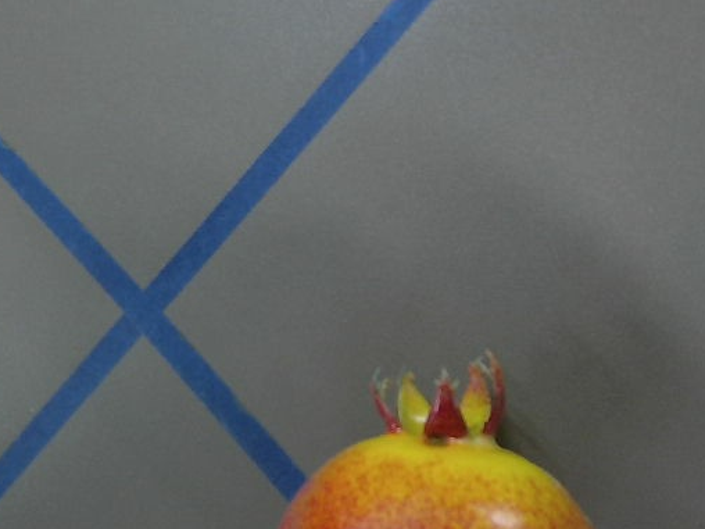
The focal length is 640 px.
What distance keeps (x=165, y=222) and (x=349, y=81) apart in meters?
0.076

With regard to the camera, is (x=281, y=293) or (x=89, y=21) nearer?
(x=281, y=293)

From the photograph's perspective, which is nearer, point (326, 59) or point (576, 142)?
point (576, 142)

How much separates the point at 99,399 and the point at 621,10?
20.4 cm

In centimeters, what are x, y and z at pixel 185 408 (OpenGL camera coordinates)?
(-5.4, -4.6, -21.0)

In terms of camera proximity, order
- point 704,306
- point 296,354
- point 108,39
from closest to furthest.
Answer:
point 704,306, point 296,354, point 108,39

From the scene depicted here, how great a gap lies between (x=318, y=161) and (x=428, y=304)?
0.184 ft

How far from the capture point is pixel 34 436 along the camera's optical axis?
226 mm

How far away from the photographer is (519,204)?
0.597ft

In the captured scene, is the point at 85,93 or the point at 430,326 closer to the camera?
the point at 430,326

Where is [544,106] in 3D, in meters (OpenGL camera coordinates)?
(0.055, 0.046, -0.181)

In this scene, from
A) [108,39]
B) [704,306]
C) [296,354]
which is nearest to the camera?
[704,306]

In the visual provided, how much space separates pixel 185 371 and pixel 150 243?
4.4 cm

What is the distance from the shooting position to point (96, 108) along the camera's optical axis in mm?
224

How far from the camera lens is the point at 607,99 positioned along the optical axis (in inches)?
6.95

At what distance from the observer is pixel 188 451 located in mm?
210

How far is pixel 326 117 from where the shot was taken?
0.200m

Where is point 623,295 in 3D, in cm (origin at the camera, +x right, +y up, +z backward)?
(7.5, -0.8, -17.4)

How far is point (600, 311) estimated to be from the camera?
0.175m

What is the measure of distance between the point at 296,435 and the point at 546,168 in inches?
4.31

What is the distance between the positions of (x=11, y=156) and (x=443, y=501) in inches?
7.72

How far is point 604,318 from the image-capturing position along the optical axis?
175 mm

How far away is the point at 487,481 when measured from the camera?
0.131 meters
